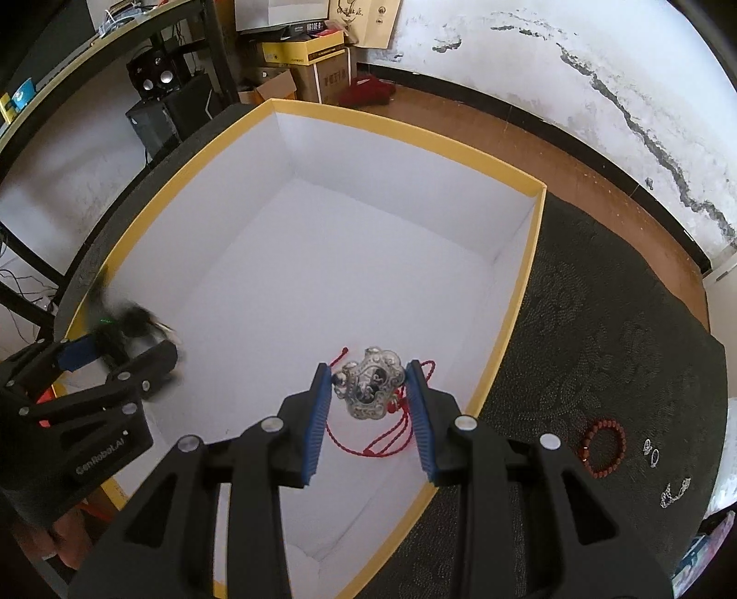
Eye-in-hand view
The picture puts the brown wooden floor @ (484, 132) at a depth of 104.5 cm.
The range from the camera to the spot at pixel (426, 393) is 9.5 cm.
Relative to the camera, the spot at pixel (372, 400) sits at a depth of 11.6 cm.
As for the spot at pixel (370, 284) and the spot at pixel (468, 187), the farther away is the spot at pixel (370, 284).
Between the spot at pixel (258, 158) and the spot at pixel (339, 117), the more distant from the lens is the spot at pixel (258, 158).
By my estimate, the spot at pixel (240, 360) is 21.2 cm from the camera.
